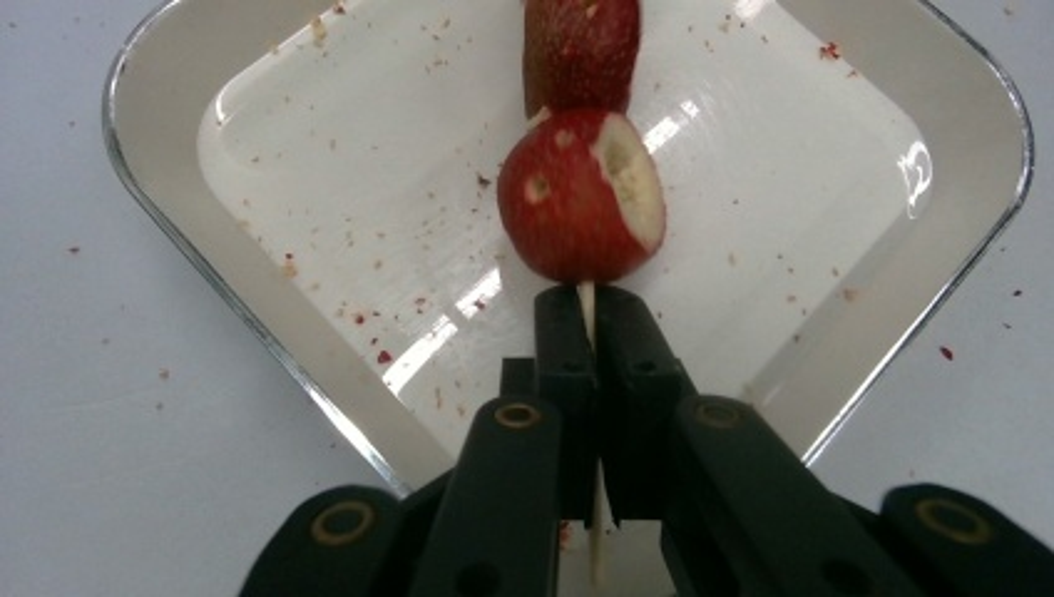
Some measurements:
Prompt: Could a parallel gripper set to 1 cm close around the red cored fruit at pixel x=580, y=190? (Y/N)
Response: N

Prompt: Give me the range from the camera to the red cored fruit at pixel x=580, y=190.
Response: It's roughly 8.3 cm from the lens.

Prompt: distance from camera to the white tray?
Response: The camera is 12.1 cm from the white tray.

Prompt: Give the 3D distance separating the white tray at pixel x=311, y=138 and the red cored fruit at pixel x=580, y=190.
Response: That's roughly 7.1 cm.

